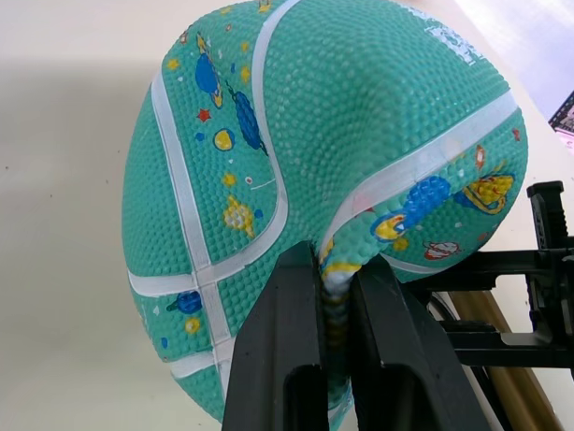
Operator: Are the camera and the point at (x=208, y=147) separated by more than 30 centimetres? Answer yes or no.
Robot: no
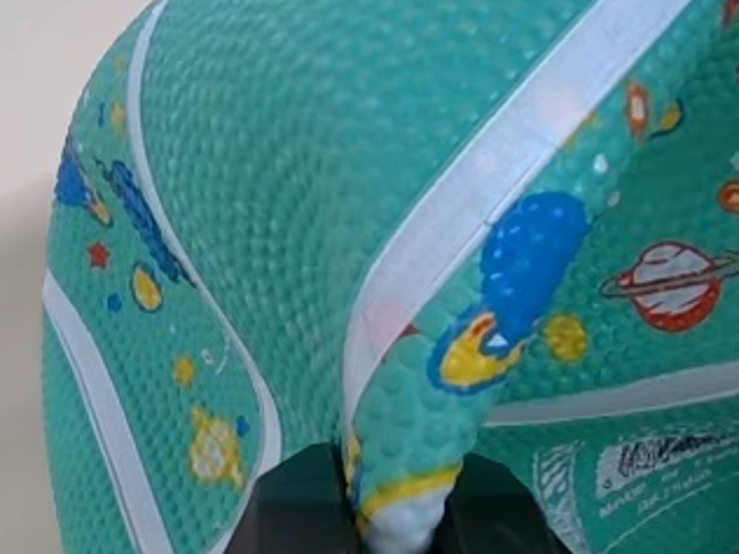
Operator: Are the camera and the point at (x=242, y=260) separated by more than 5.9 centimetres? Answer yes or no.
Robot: yes
